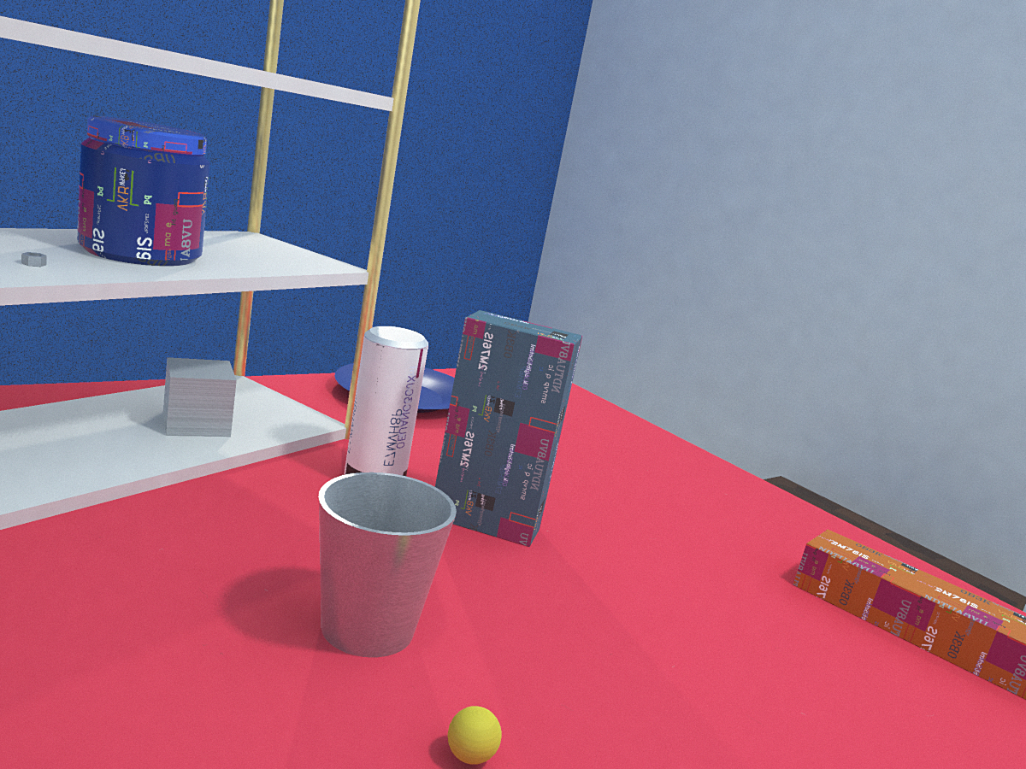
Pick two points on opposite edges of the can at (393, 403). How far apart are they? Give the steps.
True size ~ 5.2 cm
Edges: (355, 398), (417, 407)
Size in pixels = sqrt((417 - 355)**2 + (407 - 398)**2) = 63 px
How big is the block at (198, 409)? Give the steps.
True size ~ 6.7 cm
Edges: (197, 436), (201, 360)
Size in pixels = sqrt((201 - 197)**2 + (436 - 360)**2) = 76 px
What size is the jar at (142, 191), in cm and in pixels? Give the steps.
True size ~ 10.1 cm
Edges: (136, 263), (148, 122)
Size in pixels = sqrt((148 - 136)**2 + (263 - 122)**2) = 142 px
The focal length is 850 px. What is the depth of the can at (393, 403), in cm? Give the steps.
Distance = focal length * true size / size in pixels = 850 * 5.2 / 63 = 70.2 cm
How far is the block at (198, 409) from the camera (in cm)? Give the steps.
Distance = focal length * true size / size in pixels = 850 * 6.7 / 76 = 74.9 cm
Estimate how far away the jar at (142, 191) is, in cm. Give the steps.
Distance = focal length * true size / size in pixels = 850 * 10.1 / 142 = 60.5 cm
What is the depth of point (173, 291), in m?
0.61
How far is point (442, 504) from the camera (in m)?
0.53
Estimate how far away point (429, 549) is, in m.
0.48
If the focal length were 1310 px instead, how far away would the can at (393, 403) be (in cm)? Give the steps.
Distance = focal length * true size / size in pixels = 1310 * 5.2 / 63 = 108.1 cm
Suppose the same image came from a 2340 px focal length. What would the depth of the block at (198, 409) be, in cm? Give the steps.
Distance = focal length * true size / size in pixels = 2340 * 6.7 / 76 = 206.3 cm
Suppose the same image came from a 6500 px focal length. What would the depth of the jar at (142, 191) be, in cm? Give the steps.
Distance = focal length * true size / size in pixels = 6500 * 10.1 / 142 = 462.3 cm
